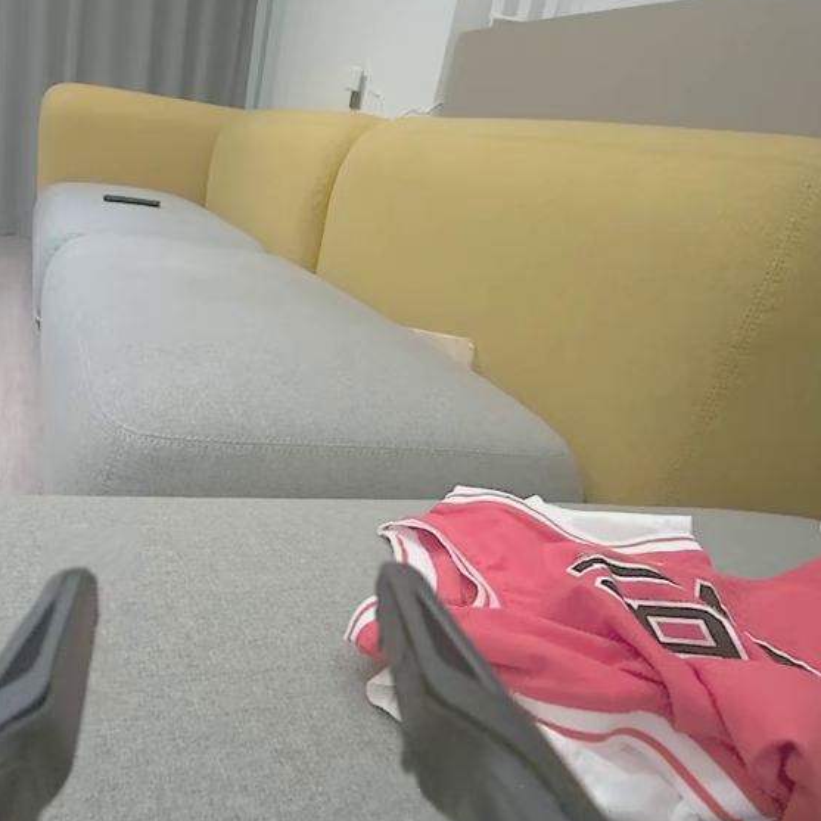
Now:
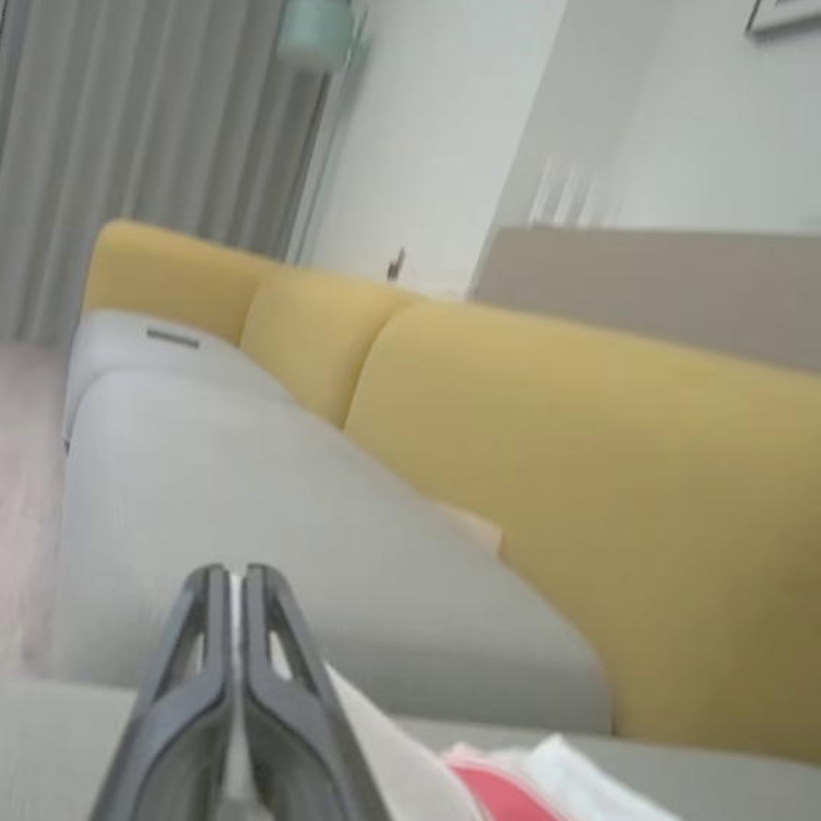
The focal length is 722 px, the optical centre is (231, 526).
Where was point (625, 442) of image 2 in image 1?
[586, 230]
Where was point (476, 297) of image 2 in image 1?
[442, 112]
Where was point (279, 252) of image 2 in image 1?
[236, 99]
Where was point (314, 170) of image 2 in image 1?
[263, 1]
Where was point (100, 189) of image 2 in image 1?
[38, 59]
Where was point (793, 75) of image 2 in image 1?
out of view
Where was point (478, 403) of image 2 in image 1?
[443, 218]
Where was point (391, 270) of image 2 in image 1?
[353, 98]
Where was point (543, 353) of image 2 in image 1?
[503, 153]
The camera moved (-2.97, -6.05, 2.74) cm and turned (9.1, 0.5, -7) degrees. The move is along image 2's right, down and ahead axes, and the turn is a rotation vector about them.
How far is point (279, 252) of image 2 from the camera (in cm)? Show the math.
In image 1: (236, 99)
Lens distortion: small
With the camera's turn undone = (236, 99) rotated by (-9.1, -0.5, 7) degrees = (271, 244)
Disparity in x = 271 - 279 = -8 px, too small to triangulate
Depth ≈ 366.0 cm
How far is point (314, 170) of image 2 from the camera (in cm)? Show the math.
In image 1: (263, 1)
Lens distortion: too large to triangulate
Depth ≈ 340.1 cm
